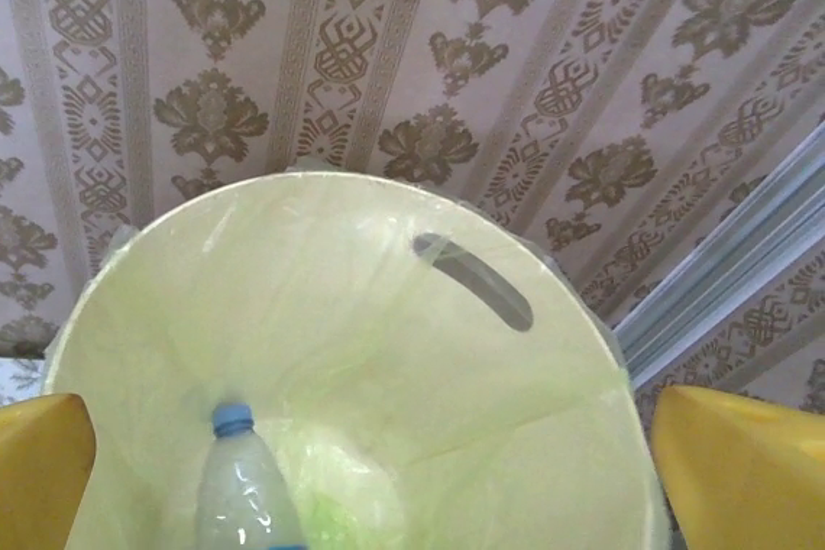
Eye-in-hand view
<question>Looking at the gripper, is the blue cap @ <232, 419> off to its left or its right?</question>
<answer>My answer: left.</answer>
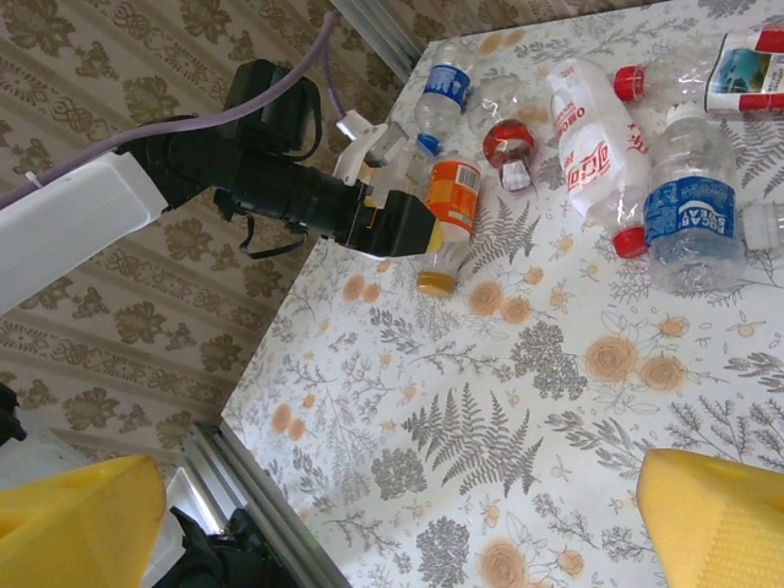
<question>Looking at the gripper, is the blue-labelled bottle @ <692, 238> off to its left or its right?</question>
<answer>My answer: right.</answer>
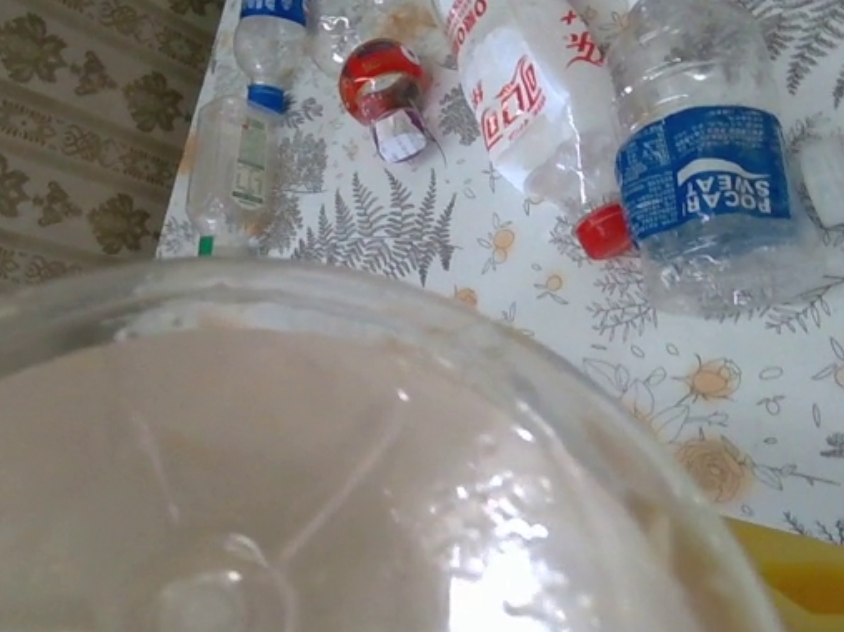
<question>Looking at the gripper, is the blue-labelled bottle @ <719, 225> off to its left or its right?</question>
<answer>My answer: right.</answer>
